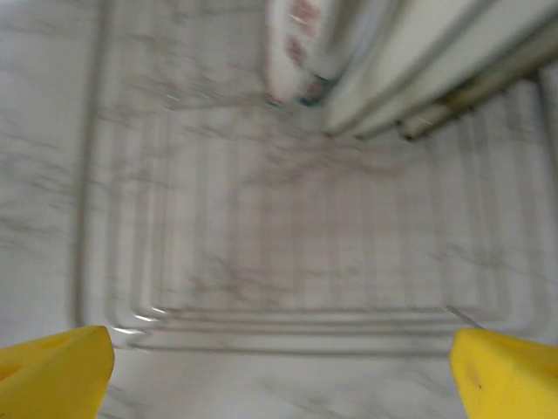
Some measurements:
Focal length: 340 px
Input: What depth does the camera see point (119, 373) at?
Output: It's about 325 millimeters away.
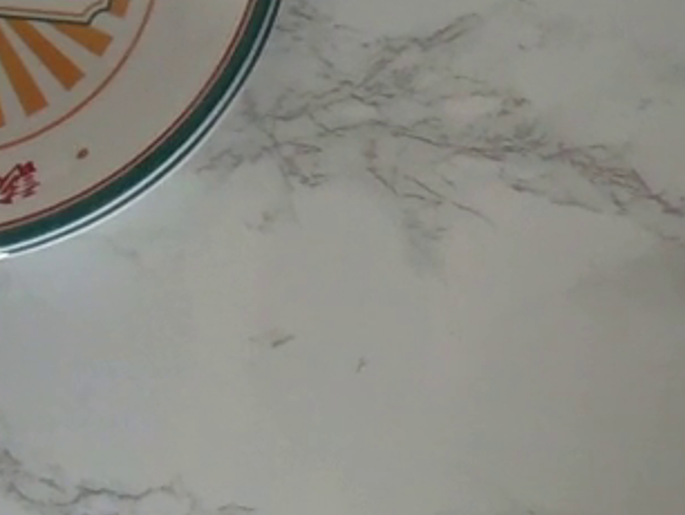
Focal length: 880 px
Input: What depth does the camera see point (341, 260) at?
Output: It's about 269 millimeters away.
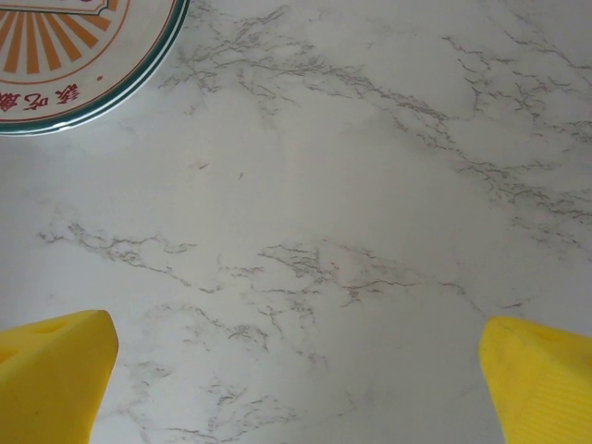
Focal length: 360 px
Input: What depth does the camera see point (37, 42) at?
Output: It's about 223 millimeters away.
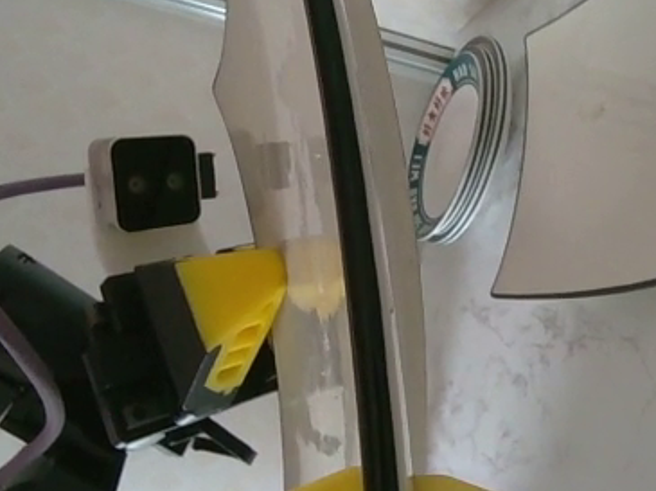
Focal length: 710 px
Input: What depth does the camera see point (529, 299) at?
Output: It's about 483 millimeters away.
